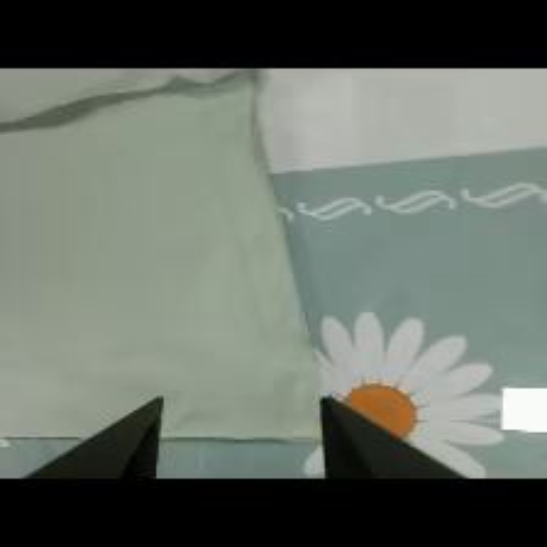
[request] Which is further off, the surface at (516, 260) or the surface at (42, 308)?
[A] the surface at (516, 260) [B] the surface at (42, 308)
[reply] [B]
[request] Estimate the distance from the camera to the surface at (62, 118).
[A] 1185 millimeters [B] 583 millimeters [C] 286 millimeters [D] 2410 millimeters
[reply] [C]
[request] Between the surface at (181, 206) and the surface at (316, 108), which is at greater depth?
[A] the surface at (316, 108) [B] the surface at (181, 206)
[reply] [B]
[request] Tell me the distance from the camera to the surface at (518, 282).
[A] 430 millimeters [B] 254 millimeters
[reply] [B]
